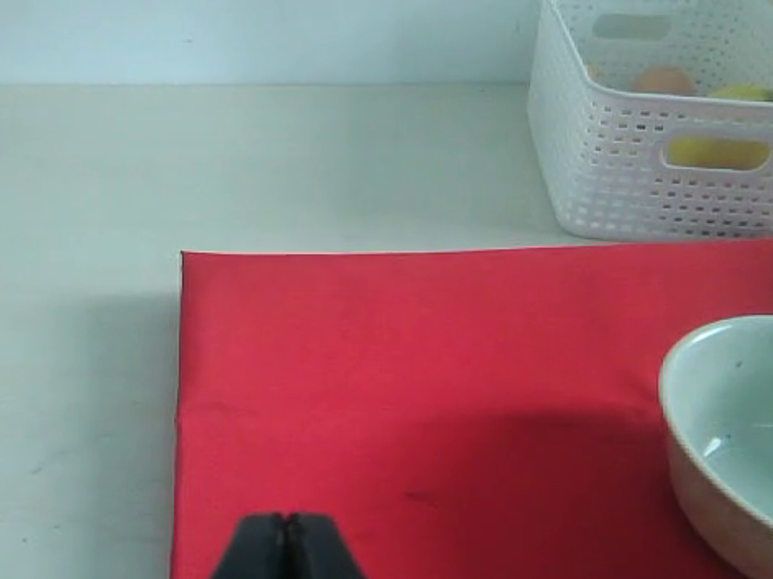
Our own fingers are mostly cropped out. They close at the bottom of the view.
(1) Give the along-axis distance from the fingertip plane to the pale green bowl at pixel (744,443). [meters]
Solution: about 0.183 meters
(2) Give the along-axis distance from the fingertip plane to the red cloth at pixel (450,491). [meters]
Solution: about 0.173 meters
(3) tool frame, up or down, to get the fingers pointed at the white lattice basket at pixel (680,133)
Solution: up
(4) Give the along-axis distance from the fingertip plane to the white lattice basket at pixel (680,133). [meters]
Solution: about 0.335 meters
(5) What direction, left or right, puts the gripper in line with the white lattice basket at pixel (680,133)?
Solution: right
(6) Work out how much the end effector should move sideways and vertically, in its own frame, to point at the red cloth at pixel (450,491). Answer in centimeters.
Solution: right 6.3 centimeters, down 8.6 centimeters
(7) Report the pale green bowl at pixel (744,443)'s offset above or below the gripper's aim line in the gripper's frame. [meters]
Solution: down 0.070 meters
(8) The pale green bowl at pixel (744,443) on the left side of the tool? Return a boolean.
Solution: false
